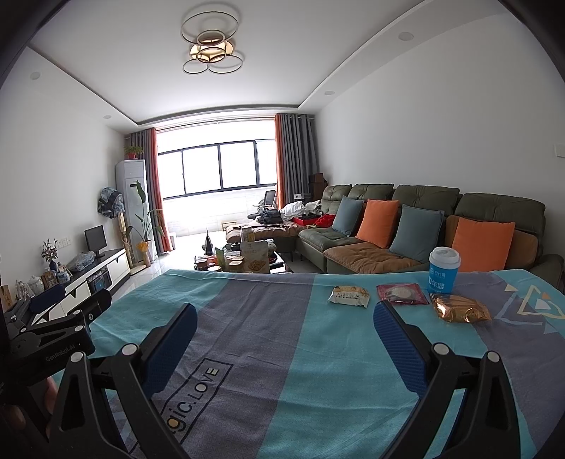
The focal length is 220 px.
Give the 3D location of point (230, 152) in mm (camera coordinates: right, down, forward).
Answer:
(-1194, -2028, 4361)

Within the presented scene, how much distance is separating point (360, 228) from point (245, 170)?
11.082ft

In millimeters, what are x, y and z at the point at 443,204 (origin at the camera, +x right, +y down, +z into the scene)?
(1137, -287, 1230)

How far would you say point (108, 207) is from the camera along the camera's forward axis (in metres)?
2.265

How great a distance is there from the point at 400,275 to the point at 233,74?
2.717 m

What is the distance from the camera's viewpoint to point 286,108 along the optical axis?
3.228 m

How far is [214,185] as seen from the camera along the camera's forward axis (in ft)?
14.519

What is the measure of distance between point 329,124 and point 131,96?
298.8 cm

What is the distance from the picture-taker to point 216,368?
0.204 metres

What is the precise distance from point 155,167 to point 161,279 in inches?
141.24

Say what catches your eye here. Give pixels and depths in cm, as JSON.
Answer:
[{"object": "green sofa", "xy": [426, 196], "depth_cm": 139.4}, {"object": "white lid", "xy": [445, 256], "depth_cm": 27.6}, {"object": "pale snack packet", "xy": [350, 296], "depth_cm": 31.6}, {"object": "crumpled gold wrapper", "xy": [461, 310], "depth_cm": 21.7}, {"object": "red wrapper", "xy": [402, 293], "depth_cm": 31.4}]

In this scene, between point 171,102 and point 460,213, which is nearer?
point 460,213

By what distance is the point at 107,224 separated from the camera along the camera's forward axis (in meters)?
2.319

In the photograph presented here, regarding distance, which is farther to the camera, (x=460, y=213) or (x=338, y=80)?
(x=338, y=80)

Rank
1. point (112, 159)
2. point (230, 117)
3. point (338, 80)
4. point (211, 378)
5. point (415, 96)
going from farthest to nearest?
point (230, 117) → point (112, 159) → point (338, 80) → point (415, 96) → point (211, 378)

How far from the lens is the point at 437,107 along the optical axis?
117.4cm

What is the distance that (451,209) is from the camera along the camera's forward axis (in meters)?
1.176

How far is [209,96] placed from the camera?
7.939ft
